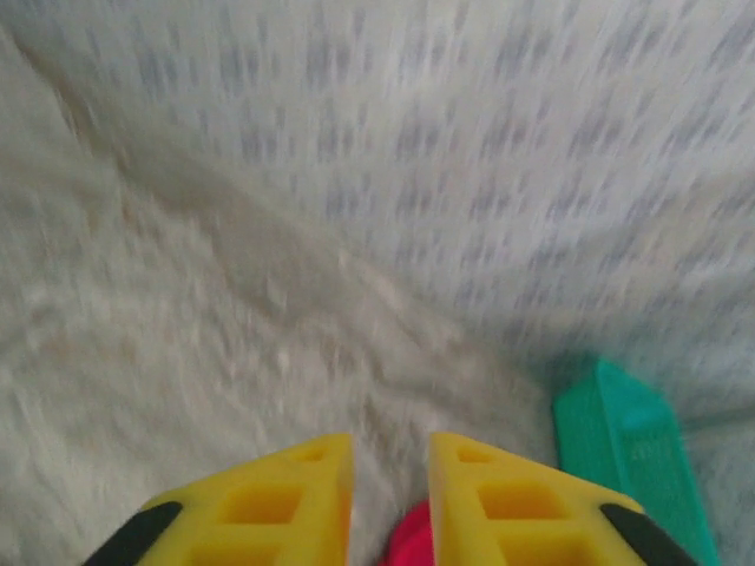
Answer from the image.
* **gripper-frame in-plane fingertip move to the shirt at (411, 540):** Right by 23 mm and down by 343 mm
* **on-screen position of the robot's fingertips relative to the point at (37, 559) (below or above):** Above
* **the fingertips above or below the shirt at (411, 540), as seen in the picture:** Above
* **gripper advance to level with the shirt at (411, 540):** 225 mm
